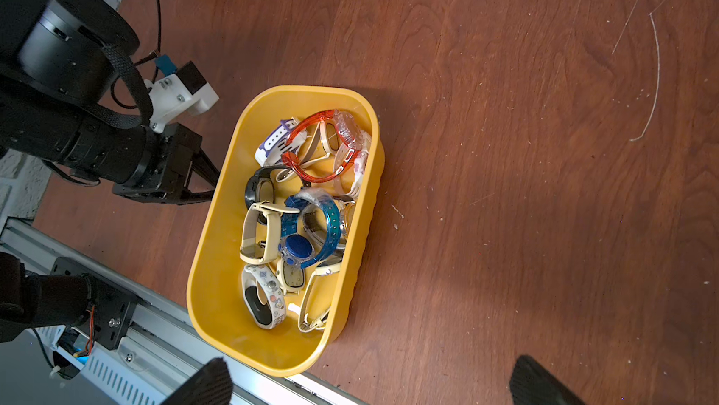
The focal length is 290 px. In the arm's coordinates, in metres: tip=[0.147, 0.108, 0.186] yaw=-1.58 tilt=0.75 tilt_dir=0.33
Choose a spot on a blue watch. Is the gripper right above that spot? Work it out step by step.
Blue watch: at (311, 196)
Going straight down, the gripper lands at: (432, 318)
Offset right in the image ≈ -0.106 m
Offset up in the image ≈ 0.105 m
Image right, in the arm's axes = (cos(yaw), sin(yaw)) = (cos(-1.58), sin(-1.58)) = (-0.009, -1.000)
Image up, in the arm's axes = (-sin(yaw), cos(yaw)) = (1.000, -0.009)
Move = offset right × image right + offset up × image up = -0.106 × (-0.009, -1.000) + 0.105 × (1.000, -0.009) = (0.106, 0.105) m
New position = tip + move = (0.147, 0.108) + (0.106, 0.105) = (0.253, 0.213) m
Distance to move = √(0.106² + 0.105²) = 0.149 m
Lined up (within 0.02 m)? 0.149 ≥ 0.02, so no
